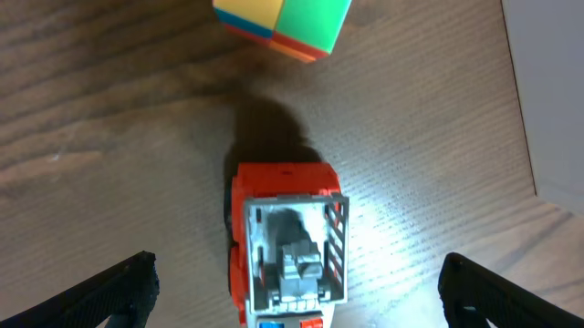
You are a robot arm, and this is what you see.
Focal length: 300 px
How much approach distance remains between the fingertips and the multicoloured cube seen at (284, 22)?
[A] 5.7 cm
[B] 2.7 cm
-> A
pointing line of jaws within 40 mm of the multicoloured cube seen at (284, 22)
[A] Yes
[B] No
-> B
